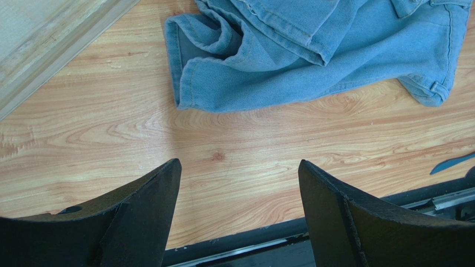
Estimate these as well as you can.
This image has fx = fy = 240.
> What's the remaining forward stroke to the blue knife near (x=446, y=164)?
15 cm
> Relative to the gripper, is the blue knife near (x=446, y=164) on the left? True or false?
false
